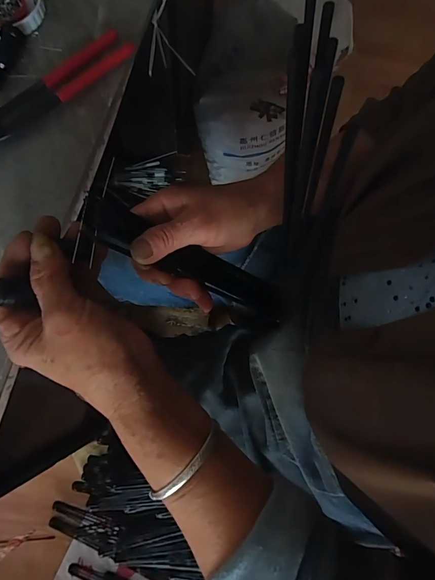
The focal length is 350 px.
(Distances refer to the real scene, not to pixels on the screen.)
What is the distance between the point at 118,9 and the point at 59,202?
0.254 metres

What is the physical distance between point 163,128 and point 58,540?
1.204 metres

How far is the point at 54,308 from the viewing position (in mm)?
207

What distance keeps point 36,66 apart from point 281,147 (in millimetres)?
882

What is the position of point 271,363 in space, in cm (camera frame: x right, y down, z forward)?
(5.9, 8.0, 39.4)

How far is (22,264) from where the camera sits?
0.227 metres

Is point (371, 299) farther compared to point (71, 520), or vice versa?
point (71, 520)

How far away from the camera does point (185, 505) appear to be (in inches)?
8.27

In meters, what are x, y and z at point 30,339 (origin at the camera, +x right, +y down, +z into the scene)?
(-0.119, 0.031, 0.217)

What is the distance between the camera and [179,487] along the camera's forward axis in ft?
0.694

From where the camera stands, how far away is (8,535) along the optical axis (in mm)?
914

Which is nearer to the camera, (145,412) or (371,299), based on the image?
(145,412)

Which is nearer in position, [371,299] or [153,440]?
[153,440]

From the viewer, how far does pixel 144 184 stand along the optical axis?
1.150 meters

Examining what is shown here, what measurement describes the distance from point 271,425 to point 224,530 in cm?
22.1

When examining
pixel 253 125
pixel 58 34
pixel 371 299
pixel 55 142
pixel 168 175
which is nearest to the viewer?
pixel 371 299

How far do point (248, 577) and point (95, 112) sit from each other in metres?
0.390

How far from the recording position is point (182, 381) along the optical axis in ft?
1.483

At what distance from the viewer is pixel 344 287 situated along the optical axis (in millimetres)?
285

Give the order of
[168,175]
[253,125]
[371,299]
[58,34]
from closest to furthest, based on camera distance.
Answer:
[371,299]
[58,34]
[253,125]
[168,175]

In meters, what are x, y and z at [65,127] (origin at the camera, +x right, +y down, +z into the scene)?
(-0.152, -0.164, 0.332)

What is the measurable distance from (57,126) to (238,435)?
400 millimetres

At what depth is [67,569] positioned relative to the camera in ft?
2.988
